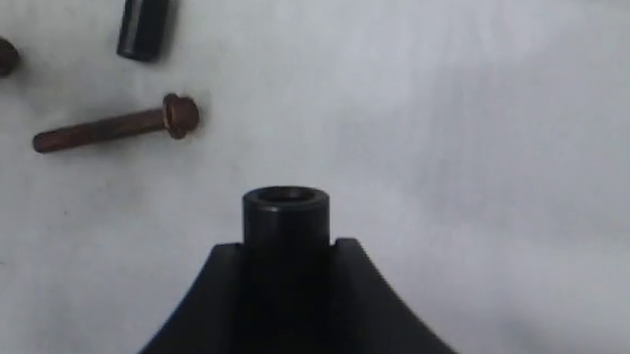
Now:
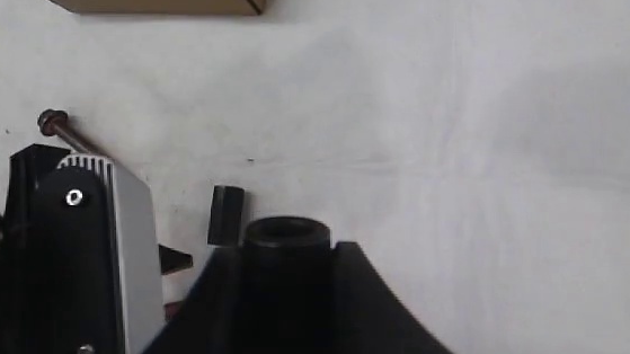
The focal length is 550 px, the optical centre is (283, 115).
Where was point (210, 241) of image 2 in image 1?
[120, 53]
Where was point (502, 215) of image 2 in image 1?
[503, 35]
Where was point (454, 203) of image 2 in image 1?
[445, 18]
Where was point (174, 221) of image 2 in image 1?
[71, 29]
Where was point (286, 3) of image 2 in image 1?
out of view
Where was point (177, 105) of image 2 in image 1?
out of view
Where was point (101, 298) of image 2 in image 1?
moved
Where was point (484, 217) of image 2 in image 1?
[480, 36]
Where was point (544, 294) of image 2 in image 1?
[544, 130]
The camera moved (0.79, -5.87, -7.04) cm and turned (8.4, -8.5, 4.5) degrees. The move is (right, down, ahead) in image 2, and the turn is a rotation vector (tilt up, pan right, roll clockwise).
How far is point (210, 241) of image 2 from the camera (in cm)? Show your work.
In image 1: (120, 53)
Lens distortion: small
Without the rotation = (120, 53) rotated by (-8.4, 8.5, -4.5) degrees = (205, 144)
Disparity in y = 144 - 241 = -97 px
Pixels from centre = 144 - 115 = 29 px
Depth = (focal length · move down - pixels from centre · move ahead) / disparity = (550 · (-5.87) - 29 · (-7.04)) / (-97) = (-3228.5 - (-204.16)) / (-97) = -3024.34 / (-97) = 31.2 cm
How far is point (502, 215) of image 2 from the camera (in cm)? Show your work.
In image 1: (503, 35)
Lens distortion: small
Without the rotation = (503, 35) rotated by (-8.4, 8.5, -4.5) degrees = (596, 92)
Disparity in y = 92 - 215 = -123 px
Pixels from centre = 92 - 115 = -23 px
Depth = (focal length · move down - pixels from centre · move ahead) / disparity = (550 · (-5.87) - (-23) · (-7.04)) / (-123) = (-3228.5 - 161.92) / (-123) = -3390.42 / (-123) = 27.6 cm
